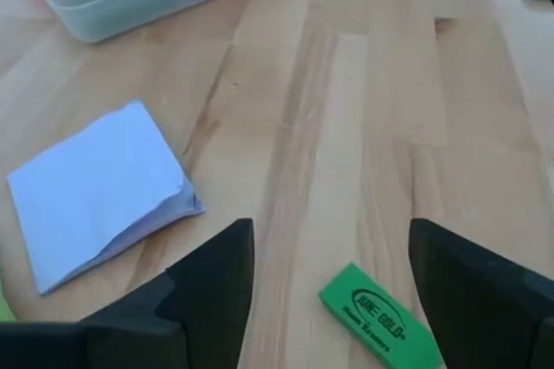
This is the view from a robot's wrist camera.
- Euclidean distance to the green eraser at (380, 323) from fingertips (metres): 0.06
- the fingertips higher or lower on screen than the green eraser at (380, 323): higher
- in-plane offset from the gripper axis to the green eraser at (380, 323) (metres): right 0.02, down 0.05
